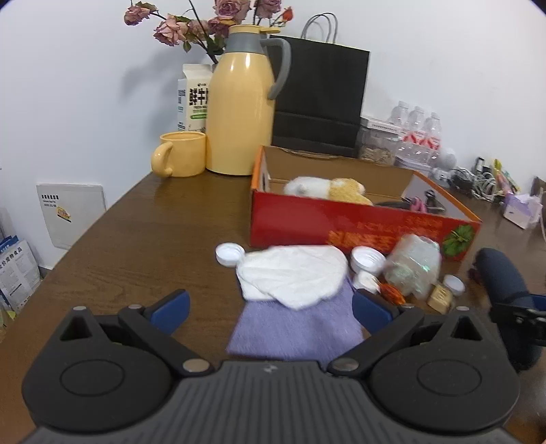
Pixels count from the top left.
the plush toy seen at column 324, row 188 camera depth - 354 millimetres
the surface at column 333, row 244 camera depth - 287 millimetres
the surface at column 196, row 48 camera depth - 571 millimetres
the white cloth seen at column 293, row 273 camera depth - 233 millimetres
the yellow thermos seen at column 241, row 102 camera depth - 428 millimetres
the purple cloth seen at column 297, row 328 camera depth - 184 millimetres
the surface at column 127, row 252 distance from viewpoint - 258 millimetres
